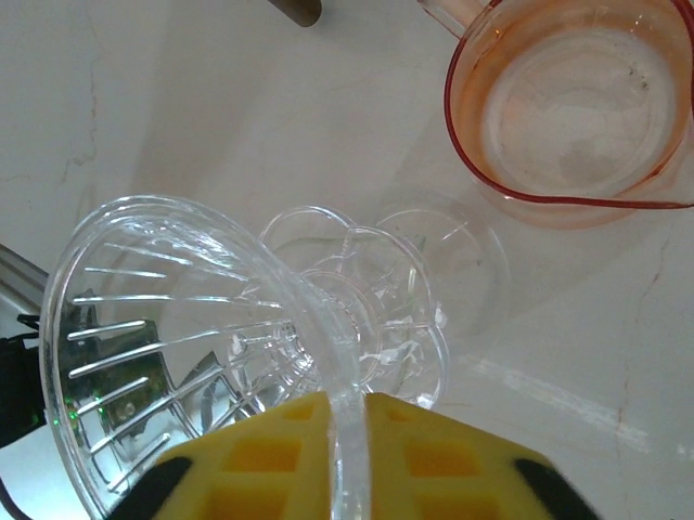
> Give me the range from the camera to the spot at x=270, y=173. A rough figure will do.
~31 cm
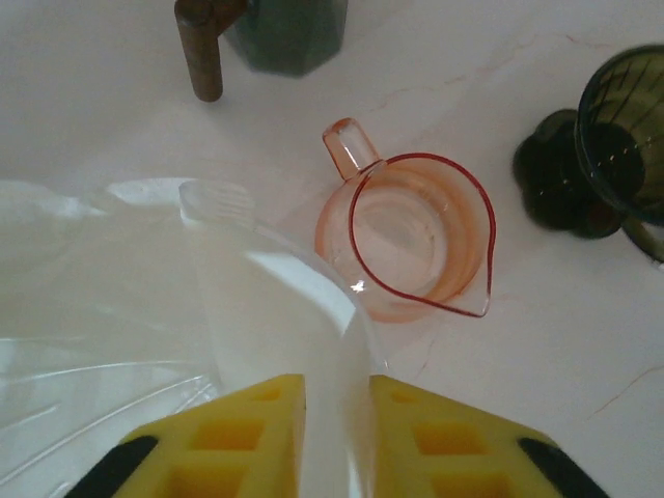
> Give me the range from the camera to the spot at x=233, y=442. A rough figure will do.
~7 cm
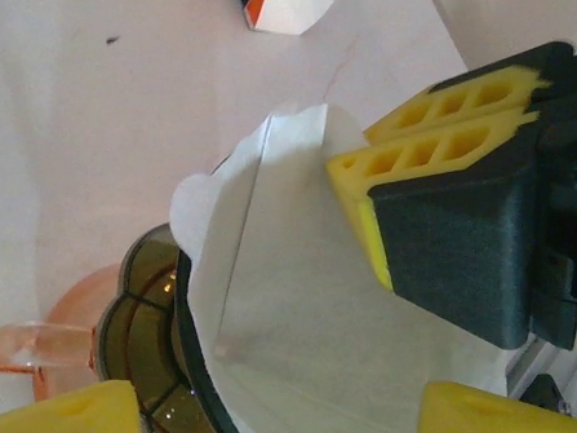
> Give me the range from the camera to the spot at x=427, y=269. A rough figure will do.
~12 cm
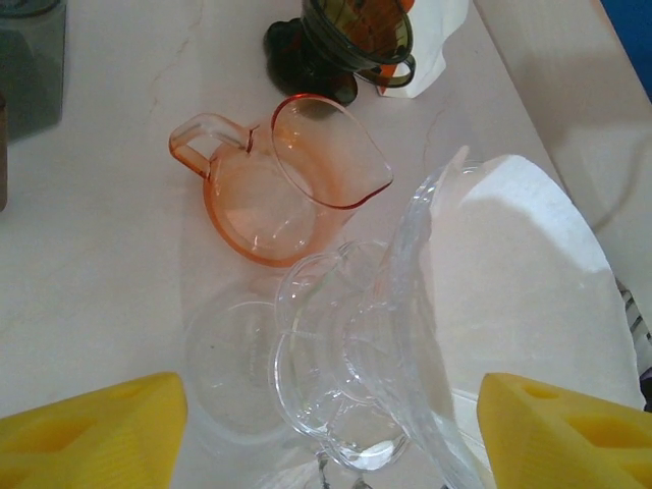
> Give me the range from the camera to the spot at x=588, y=209. A rough figure will do.
~63 cm
